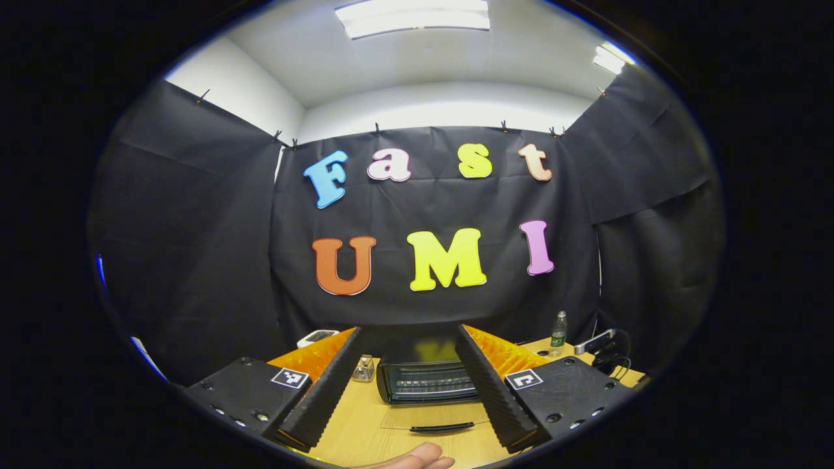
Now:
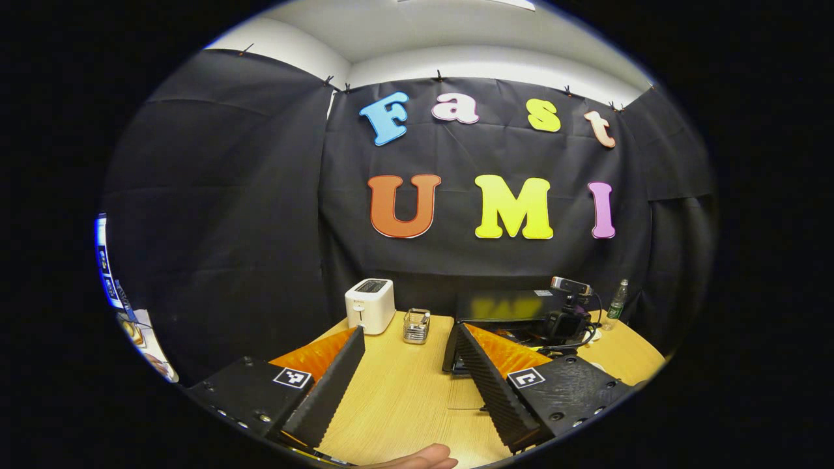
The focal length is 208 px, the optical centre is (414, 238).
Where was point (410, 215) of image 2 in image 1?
[350, 275]
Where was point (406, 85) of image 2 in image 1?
[347, 141]
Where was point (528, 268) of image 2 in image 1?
[465, 312]
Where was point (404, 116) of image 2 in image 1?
[343, 177]
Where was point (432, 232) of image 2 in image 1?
[372, 288]
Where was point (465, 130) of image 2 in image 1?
[398, 188]
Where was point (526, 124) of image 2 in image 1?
[456, 174]
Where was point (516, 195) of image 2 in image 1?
[446, 248]
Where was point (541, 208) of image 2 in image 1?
[472, 257]
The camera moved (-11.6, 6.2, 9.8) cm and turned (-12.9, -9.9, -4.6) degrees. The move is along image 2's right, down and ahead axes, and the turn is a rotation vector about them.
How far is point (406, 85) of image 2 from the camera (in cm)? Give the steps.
Same point in image 1: (347, 141)
Lens distortion: too large to triangulate
Depth by eye ≈ 85.9 cm
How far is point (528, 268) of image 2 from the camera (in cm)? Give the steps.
Same point in image 1: (465, 312)
Lens distortion: too large to triangulate
Depth by eye ≈ 71.2 cm
